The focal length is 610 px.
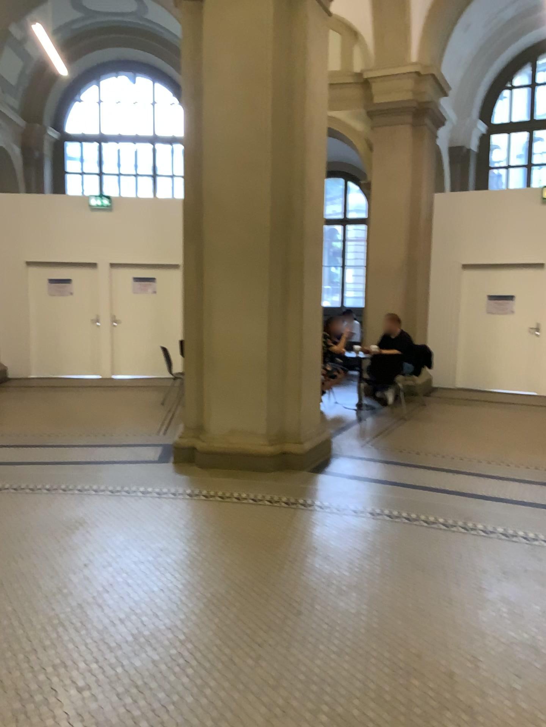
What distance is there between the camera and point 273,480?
493 centimetres

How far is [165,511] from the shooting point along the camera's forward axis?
4.18 m

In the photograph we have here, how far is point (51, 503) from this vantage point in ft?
14.2

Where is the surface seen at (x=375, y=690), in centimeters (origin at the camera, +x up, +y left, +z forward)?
(-127, -39, 234)

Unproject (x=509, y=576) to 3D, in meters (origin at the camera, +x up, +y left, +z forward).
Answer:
(-1.17, -1.27, 3.31)

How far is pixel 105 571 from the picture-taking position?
130 inches

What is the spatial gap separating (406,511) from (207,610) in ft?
6.07

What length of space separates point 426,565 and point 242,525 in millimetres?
1192

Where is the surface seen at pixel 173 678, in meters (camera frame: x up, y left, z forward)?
(-1.25, 0.40, 2.39)

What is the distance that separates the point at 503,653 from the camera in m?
2.59

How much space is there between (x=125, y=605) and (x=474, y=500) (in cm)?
272

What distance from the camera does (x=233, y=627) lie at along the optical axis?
276cm

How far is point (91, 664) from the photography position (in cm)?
247

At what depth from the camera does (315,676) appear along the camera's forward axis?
243cm

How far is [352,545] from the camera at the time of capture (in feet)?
12.1
